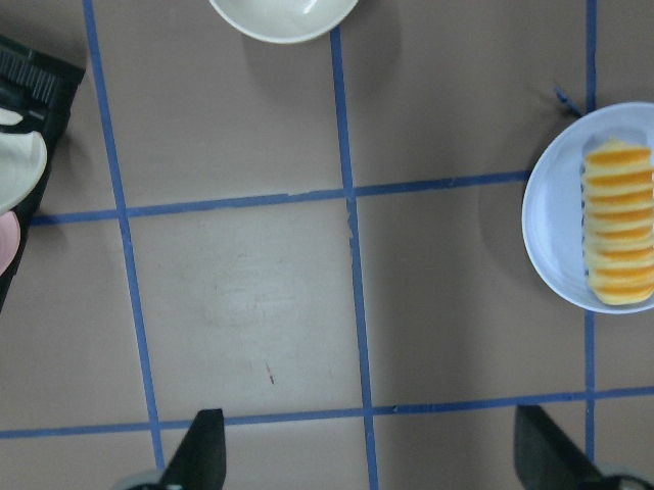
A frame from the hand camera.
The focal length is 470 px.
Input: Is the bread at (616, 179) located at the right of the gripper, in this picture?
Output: yes
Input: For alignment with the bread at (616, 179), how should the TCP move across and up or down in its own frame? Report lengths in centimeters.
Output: It's 25.0 cm to the right and 8.8 cm up in the gripper's frame.
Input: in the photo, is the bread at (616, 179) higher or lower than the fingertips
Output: In the photo, the bread at (616, 179) appears higher than the fingertips.
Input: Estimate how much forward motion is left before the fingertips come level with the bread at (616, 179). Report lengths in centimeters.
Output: 29.0 cm from the fingertips.
